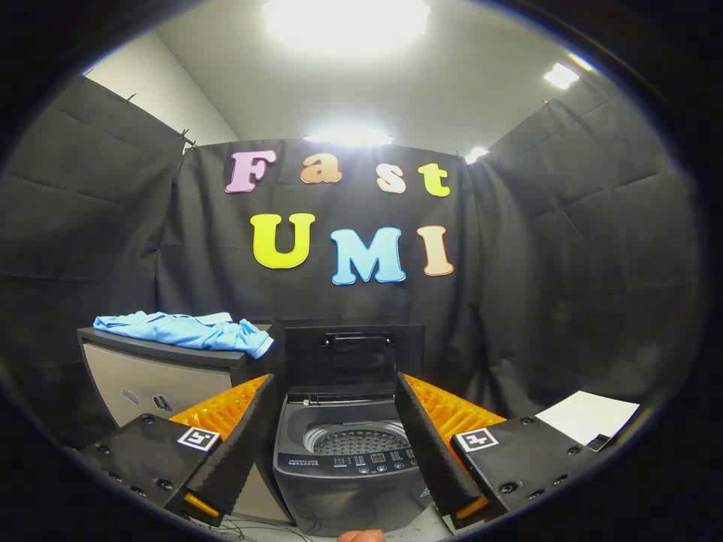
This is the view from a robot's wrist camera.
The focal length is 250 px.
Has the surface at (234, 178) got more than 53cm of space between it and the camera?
yes
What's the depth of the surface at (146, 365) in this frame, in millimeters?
258mm
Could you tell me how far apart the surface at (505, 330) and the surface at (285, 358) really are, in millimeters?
987mm
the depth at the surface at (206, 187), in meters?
1.063m
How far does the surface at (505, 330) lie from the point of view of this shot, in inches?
39.3in
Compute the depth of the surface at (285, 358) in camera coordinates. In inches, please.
21.3in
